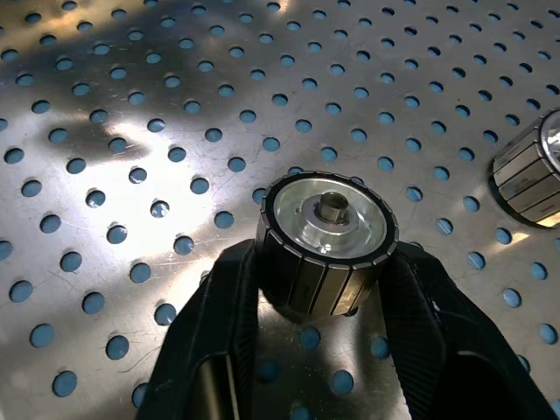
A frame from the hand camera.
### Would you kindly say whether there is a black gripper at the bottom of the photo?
Yes, a black gripper is visible there.

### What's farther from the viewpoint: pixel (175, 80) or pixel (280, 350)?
Pixel (175, 80), I'd say.

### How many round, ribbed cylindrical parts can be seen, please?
Two

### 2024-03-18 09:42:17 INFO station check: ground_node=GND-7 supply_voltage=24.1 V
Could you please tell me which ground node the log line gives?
GND-7

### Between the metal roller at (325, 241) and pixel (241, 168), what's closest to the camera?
The metal roller at (325, 241) is nearer.

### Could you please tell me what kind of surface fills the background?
A perforated metal sheet

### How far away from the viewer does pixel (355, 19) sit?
Approximately 0.158m.

